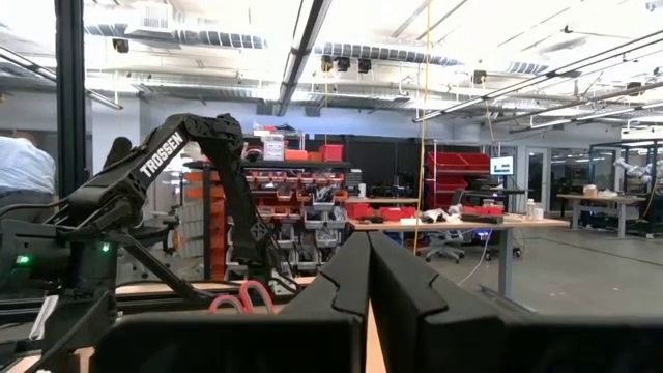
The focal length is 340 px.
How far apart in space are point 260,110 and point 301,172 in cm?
296.9

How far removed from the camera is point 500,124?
5.282 metres

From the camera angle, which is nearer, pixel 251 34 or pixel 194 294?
pixel 194 294

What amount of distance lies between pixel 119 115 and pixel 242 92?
1785 millimetres

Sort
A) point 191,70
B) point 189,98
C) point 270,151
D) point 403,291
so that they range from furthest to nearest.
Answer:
point 189,98
point 191,70
point 270,151
point 403,291

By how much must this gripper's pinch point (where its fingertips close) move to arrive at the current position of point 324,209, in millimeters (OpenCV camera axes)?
(-66, 130, 2175)

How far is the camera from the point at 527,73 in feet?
13.943

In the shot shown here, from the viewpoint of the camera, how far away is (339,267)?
7.7 cm

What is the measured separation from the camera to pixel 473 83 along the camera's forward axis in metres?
4.761

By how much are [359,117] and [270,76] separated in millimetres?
1435

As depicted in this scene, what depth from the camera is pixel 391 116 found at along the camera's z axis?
513.2 cm

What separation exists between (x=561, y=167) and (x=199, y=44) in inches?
215.91

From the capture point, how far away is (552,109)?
5.092 m

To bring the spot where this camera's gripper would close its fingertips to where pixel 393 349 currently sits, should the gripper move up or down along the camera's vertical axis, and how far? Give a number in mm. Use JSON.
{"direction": "down", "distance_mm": 19}

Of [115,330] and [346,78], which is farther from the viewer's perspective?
[346,78]

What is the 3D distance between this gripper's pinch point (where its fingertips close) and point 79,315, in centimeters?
41.0

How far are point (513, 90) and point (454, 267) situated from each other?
2.846m

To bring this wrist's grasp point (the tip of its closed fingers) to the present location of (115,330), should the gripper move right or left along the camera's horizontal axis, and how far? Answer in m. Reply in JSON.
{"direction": "left", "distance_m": 0.033}

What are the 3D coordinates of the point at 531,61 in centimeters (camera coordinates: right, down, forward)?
(243.0, -154.1, 406.5)

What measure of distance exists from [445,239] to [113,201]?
147.10 inches

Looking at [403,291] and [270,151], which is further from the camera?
[270,151]

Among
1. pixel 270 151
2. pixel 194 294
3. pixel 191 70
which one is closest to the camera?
pixel 194 294

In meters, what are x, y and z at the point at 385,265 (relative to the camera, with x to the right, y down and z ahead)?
(0.013, 0.018, 0.080)

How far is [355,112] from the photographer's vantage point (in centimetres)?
510.1

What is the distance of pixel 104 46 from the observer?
378.5 cm

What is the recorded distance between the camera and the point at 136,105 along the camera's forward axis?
4.735 metres

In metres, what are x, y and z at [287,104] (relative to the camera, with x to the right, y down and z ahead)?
(-0.658, -1.212, 4.864)
